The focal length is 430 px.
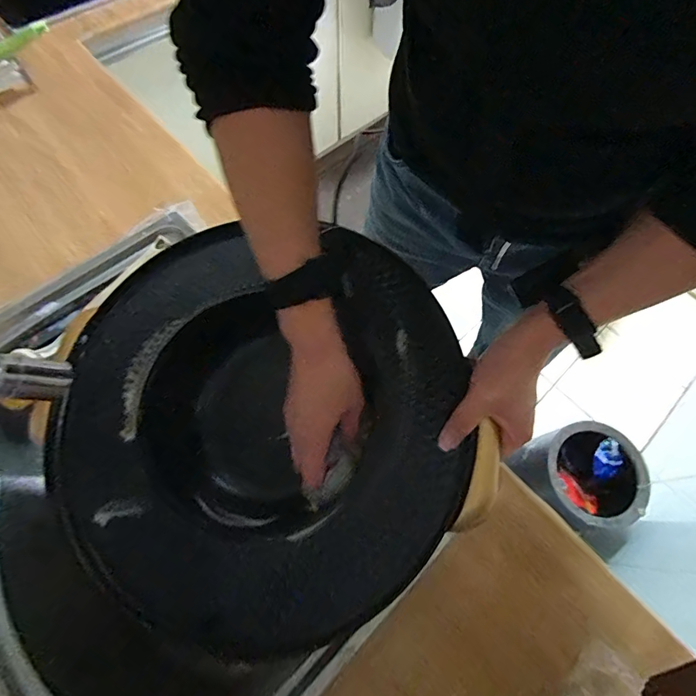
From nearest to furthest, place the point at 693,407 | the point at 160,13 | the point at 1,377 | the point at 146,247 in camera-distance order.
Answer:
the point at 1,377, the point at 146,247, the point at 160,13, the point at 693,407

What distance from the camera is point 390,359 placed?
444mm

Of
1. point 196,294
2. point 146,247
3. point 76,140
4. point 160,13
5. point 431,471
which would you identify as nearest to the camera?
point 431,471

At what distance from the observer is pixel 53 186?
2.267 ft

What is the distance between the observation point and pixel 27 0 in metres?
0.837

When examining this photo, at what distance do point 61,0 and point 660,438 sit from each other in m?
1.801

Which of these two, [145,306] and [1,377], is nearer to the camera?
[1,377]

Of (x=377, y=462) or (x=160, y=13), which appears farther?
(x=160, y=13)

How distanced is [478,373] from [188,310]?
0.312 metres

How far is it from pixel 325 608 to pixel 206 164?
66.1 cm

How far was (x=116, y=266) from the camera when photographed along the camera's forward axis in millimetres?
619

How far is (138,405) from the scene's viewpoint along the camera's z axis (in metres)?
0.462

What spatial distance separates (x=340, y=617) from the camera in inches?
15.20

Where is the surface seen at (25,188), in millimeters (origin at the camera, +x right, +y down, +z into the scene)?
(-484, -243, 677)

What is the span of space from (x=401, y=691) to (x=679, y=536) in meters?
0.653

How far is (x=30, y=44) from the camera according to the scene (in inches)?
26.75

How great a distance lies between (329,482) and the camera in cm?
42.8

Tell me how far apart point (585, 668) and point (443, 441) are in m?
0.260

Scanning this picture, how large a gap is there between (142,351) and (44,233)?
348 millimetres

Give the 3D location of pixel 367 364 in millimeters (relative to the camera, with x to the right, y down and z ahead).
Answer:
(22, 15, 444)

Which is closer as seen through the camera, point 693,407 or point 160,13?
point 160,13

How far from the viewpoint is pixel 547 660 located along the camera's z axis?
1.467 feet

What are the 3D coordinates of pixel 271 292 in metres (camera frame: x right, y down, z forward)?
(-0.083, -0.064, 0.487)
